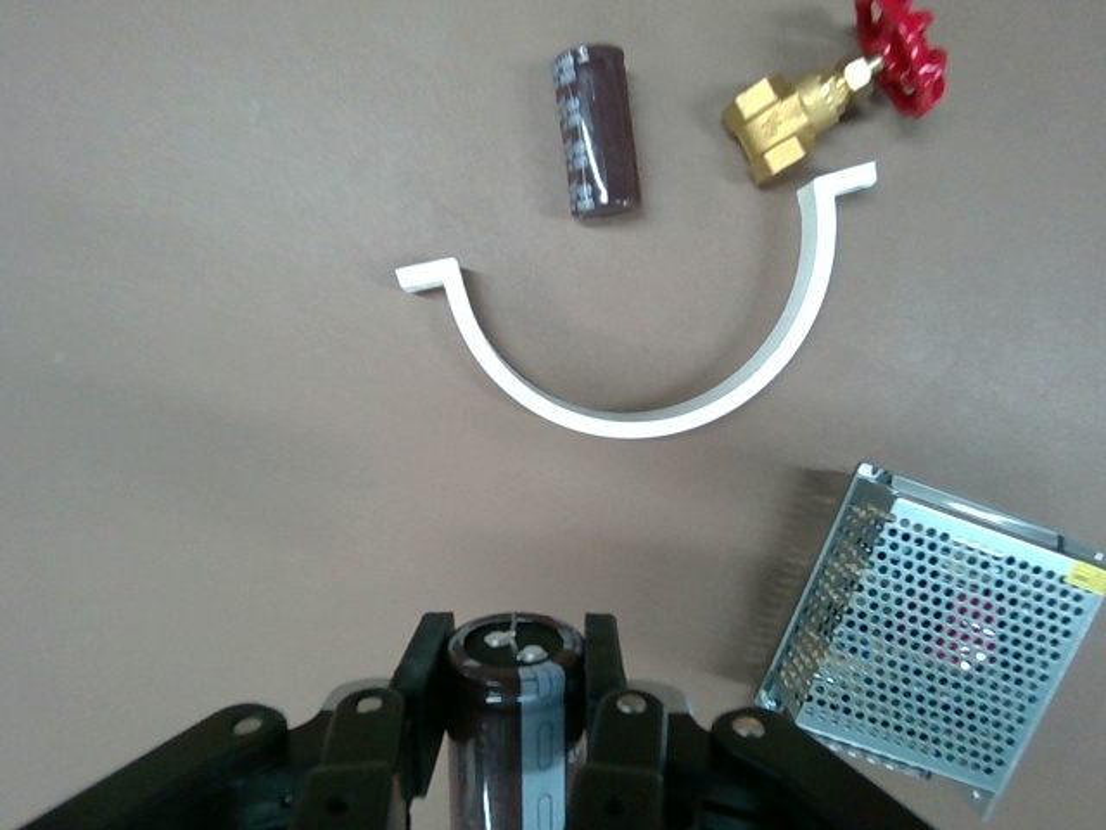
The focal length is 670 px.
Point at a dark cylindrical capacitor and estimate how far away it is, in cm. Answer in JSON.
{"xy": [590, 73], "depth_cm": 25.8}
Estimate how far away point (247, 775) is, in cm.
10.3
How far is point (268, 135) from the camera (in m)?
0.288
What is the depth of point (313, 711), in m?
0.334
